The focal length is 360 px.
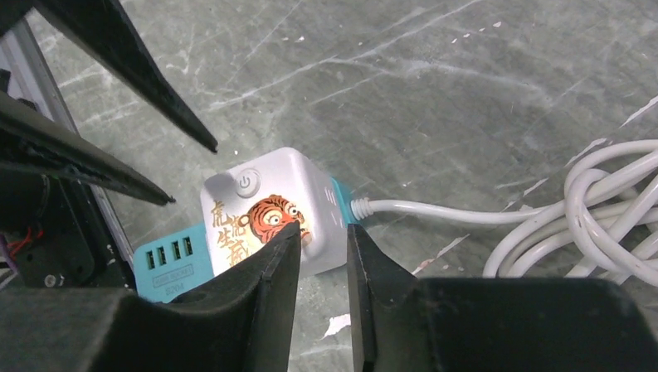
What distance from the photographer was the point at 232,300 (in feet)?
0.229

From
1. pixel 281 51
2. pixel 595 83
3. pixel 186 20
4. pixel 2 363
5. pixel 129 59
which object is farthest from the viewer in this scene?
pixel 186 20

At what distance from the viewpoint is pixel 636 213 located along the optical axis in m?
0.174

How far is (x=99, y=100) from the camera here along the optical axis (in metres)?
0.336

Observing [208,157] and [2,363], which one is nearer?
[2,363]

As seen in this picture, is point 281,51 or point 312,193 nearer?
point 312,193

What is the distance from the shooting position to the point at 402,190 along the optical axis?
24.2 centimetres

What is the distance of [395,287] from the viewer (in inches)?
3.13

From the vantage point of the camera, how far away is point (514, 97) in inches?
9.11

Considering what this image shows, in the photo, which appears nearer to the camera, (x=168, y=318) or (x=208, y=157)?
(x=168, y=318)

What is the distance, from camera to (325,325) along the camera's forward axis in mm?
241

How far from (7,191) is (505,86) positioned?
1.231 ft

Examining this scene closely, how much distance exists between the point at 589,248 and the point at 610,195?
3.6cm

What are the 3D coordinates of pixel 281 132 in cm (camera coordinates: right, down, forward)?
(-3.6, -4.1, 27.5)

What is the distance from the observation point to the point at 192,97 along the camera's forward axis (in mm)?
305

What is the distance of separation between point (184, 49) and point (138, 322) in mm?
330

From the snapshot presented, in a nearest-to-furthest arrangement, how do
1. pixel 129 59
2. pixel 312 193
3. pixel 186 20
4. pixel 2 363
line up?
1. pixel 2 363
2. pixel 129 59
3. pixel 312 193
4. pixel 186 20

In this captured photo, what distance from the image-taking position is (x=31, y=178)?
0.300 meters

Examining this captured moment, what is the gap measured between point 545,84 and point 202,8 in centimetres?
28.3

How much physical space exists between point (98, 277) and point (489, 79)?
336 millimetres

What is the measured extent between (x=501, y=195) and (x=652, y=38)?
0.133 meters

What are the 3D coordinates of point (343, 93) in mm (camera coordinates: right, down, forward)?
(11, -69, 266)

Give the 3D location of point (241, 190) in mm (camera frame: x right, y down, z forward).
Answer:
(-41, 2, 171)
